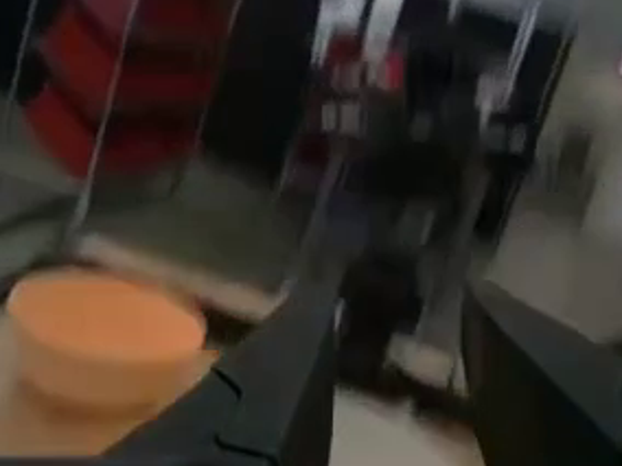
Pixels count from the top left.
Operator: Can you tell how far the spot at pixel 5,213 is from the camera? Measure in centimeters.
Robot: Along the camera's viewing axis, the spot at pixel 5,213 is 288.9 centimeters out.
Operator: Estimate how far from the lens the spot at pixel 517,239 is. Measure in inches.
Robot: The camera is separated from the spot at pixel 517,239 by 149.9 inches.
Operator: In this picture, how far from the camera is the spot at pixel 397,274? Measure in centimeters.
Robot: The spot at pixel 397,274 appears at a camera distance of 74.6 centimeters.
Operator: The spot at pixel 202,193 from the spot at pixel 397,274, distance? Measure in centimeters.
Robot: The distance separating the spot at pixel 202,193 and the spot at pixel 397,274 is roughly 292.0 centimeters.
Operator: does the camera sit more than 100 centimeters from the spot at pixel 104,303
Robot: No
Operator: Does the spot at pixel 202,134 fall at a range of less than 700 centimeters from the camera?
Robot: Yes
